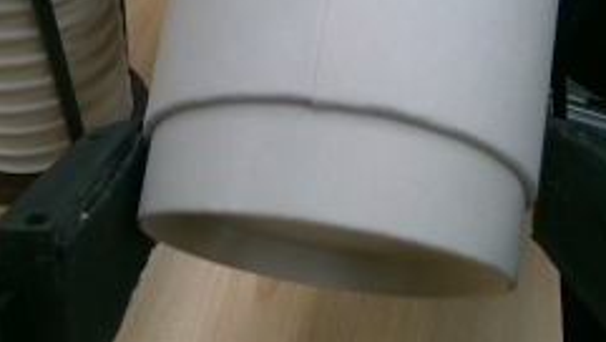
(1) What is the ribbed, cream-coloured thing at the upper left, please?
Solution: I can't be sure what it is, but it looks like a rounded, ridged object with a dark strip running down it.
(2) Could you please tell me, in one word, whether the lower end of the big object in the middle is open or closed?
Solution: Open
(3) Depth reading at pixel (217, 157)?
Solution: 0.06 m or so.
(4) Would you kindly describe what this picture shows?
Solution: A pale grey-white cylinder with a stepped rim is seen between dark gripper jaws above a light wooden surface, with a ribbed cream object at the upper left.
